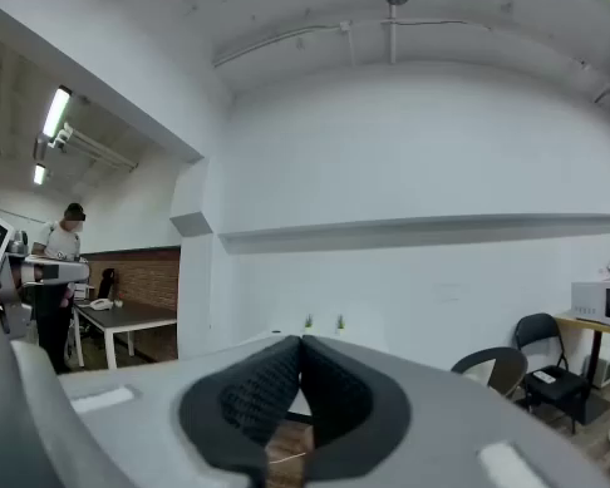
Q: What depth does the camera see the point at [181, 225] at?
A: Approx. 1491 mm.
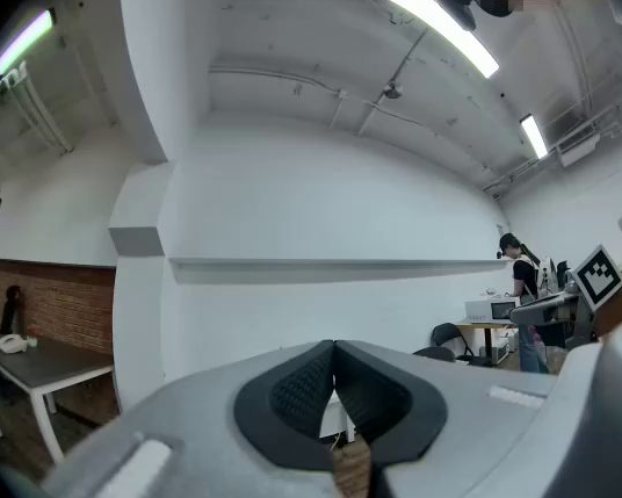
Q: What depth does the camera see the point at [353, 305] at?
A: Approx. 1403 mm.
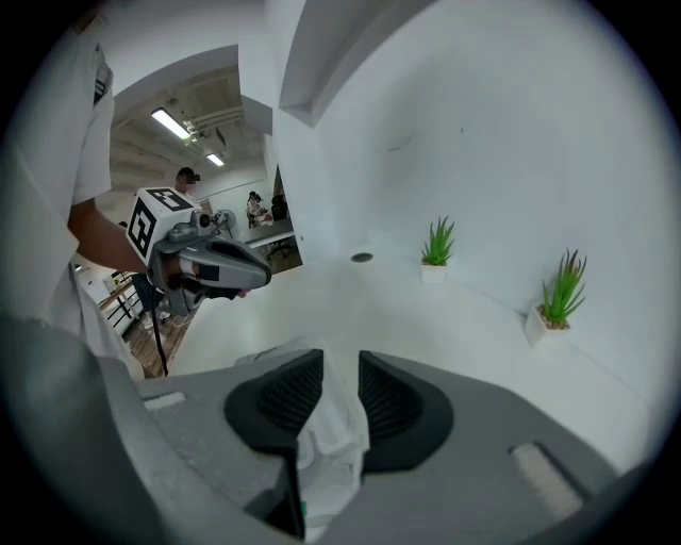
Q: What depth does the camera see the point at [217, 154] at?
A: Approx. 3283 mm.
